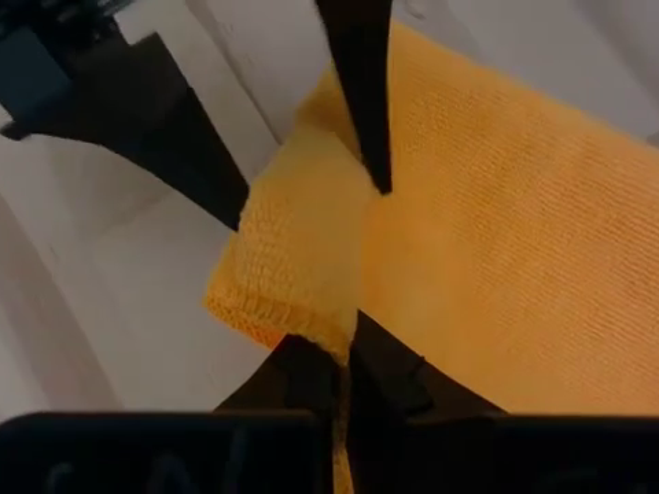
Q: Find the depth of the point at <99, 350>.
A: 0.171 metres
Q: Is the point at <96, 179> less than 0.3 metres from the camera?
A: yep
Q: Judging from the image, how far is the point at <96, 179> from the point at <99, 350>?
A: 0.072 metres
